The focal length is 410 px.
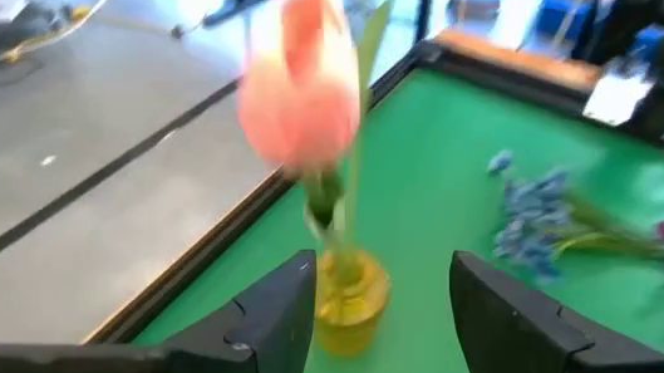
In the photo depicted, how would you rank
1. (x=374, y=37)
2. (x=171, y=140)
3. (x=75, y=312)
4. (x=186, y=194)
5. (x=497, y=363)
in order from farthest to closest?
(x=171, y=140) → (x=186, y=194) → (x=75, y=312) → (x=374, y=37) → (x=497, y=363)

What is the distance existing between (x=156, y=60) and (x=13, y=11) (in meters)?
0.93

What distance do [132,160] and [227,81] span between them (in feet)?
2.33

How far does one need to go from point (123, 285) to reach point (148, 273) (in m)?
0.09

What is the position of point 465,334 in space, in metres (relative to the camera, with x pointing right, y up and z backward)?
(0.031, -0.034, -0.091)

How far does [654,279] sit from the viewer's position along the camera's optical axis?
0.41m

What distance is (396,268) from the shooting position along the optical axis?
428 millimetres

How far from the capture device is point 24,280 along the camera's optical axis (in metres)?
1.43

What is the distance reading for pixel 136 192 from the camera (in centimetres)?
170.2

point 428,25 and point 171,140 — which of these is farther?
point 428,25

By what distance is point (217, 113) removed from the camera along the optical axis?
206.7cm

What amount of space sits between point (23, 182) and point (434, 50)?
1816 mm

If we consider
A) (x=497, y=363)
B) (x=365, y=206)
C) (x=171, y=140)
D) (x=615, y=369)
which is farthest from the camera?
(x=171, y=140)

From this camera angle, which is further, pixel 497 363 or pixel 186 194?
pixel 186 194

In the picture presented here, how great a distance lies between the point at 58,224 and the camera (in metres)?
1.59

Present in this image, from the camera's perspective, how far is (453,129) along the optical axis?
1.923ft

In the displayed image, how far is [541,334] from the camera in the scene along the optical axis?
61mm

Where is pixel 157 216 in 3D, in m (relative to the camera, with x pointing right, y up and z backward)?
(-0.681, -0.119, -1.610)

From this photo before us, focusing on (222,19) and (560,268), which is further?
(222,19)

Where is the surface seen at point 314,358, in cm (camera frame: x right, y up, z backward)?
(-1.6, -15.6, -36.4)

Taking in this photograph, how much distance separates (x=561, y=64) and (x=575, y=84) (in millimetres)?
72

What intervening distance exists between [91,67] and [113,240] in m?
1.33

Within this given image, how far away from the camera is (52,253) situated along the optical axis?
4.928 feet
